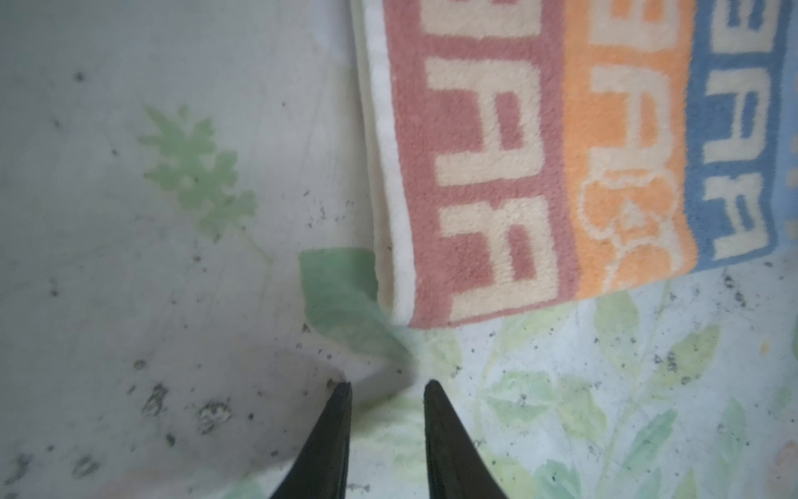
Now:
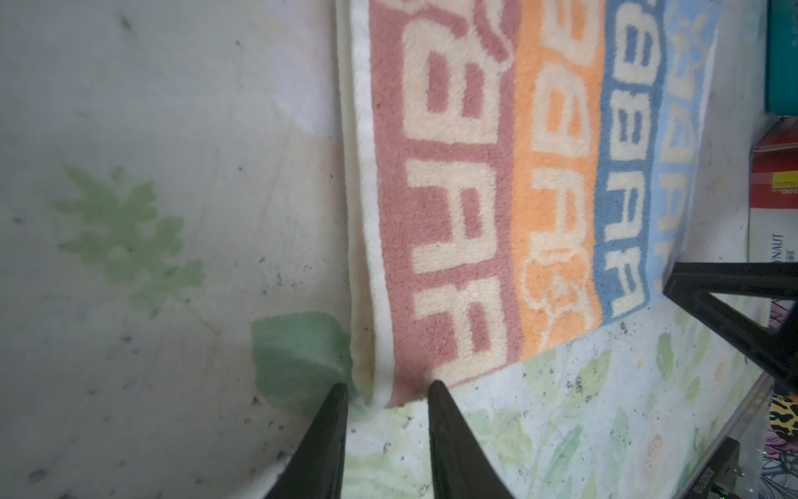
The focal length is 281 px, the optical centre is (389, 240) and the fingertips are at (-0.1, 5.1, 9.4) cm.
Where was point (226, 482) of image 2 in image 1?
[283, 399]
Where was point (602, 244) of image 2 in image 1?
[699, 166]
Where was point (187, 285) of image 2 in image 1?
[243, 214]
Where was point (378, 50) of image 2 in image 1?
out of view
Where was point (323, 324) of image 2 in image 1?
[365, 260]
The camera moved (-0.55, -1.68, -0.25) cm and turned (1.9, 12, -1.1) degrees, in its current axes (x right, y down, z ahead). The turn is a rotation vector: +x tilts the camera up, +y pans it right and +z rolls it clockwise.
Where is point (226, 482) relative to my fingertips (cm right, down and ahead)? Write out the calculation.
Match in image 1: (283, 399)
Lens distortion: small
With the camera's turn undone = (283, 399) rotated by (-1.9, -12, 1.1) degrees = (202, 428)
Parallax in y = 428 - 482 = -54 px
Pixels from centre = 428 - 240 = 188 px
Depth = (focal length × move down - pixels from centre × move ahead) / parallax = (281 × (-1.68) - 188 × (-0.25)) / (-54) = (-472.08 - (-47)) / (-54) = -425.08 / (-54) = 7.9 cm
Right of the camera ≈ -4.6 cm
Down from the camera ≈ 6.4 cm
Offset = (right, down, depth) - fingertips = (-4.6, 6.4, 7.9) - (-0.1, 5.1, 9.4) = (-4.5, 1.3, -1.5) cm
Between the fingers? maybe
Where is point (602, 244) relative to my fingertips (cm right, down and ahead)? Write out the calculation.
Match in image 1: (699, 166)
Lens distortion: small, but non-square pixels can throw off triangulation
Estimated depth ≈ 14.6 cm
Right of the camera = (x - centre x) × depth / focal length = (602 - 389) × 14.6 / 281 = 11.1 cm
Down from the camera = (y - centre y) × depth / focal length = (244 - 240) × 14.6 / 281 = 0.2 cm
Offset = (right, down, depth) - fingertips = (11.1, 0.2, 14.6) - (-0.1, 5.1, 9.4) = (11.2, -4.9, 5.2) cm
Between the fingers? no
